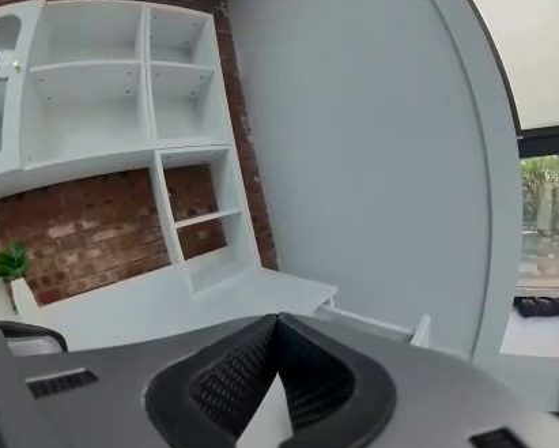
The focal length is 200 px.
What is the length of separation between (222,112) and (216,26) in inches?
35.69

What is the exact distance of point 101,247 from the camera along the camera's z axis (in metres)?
0.705

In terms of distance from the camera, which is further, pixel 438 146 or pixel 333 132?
pixel 333 132

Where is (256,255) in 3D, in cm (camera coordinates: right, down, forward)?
(-9.4, 12.9, 83.3)

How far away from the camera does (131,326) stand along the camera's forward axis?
20.70 inches

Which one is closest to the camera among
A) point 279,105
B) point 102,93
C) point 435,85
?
point 435,85

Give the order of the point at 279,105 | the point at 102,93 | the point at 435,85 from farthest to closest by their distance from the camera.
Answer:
the point at 279,105 > the point at 102,93 > the point at 435,85

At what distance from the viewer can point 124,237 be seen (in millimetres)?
767

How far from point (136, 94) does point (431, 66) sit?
3.575 ft

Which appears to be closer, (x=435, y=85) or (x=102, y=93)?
(x=435, y=85)

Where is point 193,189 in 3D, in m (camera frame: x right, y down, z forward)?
(-0.421, -0.165, 0.957)

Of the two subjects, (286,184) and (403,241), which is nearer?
(403,241)

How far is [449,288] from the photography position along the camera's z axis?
0.586 meters

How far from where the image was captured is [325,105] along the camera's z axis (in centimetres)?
75.4

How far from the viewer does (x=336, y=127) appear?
2.461 feet

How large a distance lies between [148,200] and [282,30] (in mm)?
1041

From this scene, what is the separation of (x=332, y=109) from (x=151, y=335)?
3.237 feet

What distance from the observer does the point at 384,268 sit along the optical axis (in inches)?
29.97

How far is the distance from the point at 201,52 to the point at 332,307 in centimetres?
118.1

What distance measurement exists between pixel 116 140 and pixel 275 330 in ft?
3.141

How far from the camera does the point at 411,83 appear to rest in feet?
1.677

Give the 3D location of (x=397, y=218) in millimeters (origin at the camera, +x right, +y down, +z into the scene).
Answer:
(423, -17, 676)

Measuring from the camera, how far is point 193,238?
969 millimetres
